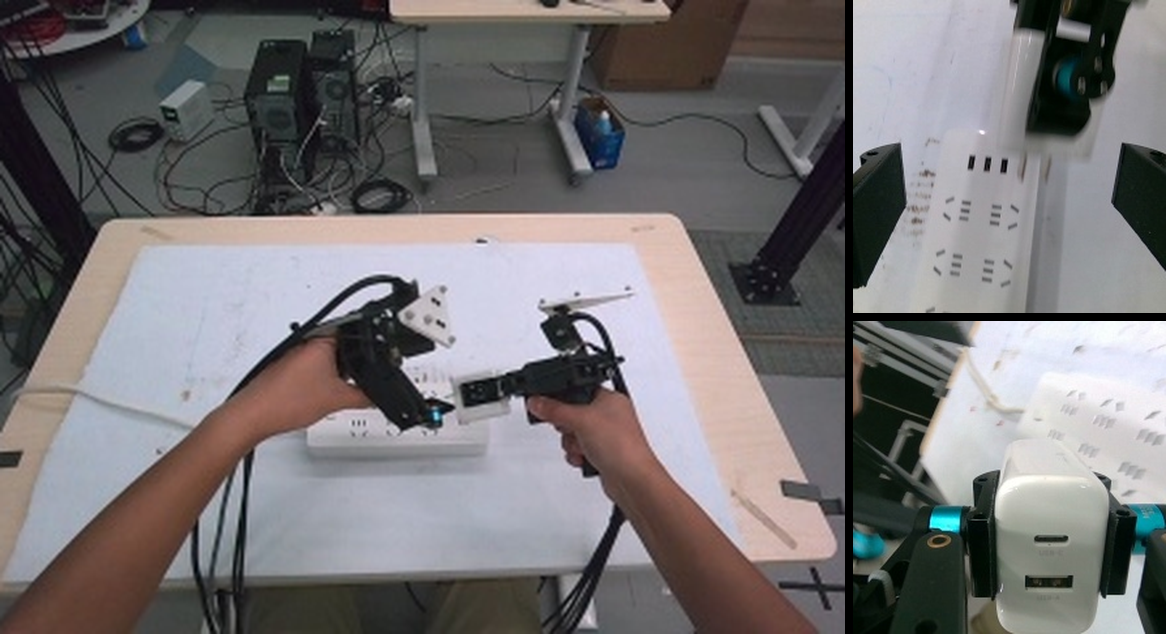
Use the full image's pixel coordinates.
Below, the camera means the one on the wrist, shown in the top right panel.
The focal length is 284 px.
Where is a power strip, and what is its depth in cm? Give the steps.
Position in the image: (982, 234)
Endpoints: (929, 218), (1032, 229)
Apparent span = √((1032 - 929)² + (229 - 218)²) = 104 px
Real span ≈ 8.3 cm
Distance from the camera = focal length · real span / apparent span = 284 · 8.3 / 104 = 22.7 cm
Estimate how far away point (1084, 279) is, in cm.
22.7
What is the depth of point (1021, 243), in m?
0.216
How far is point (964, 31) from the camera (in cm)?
31.7
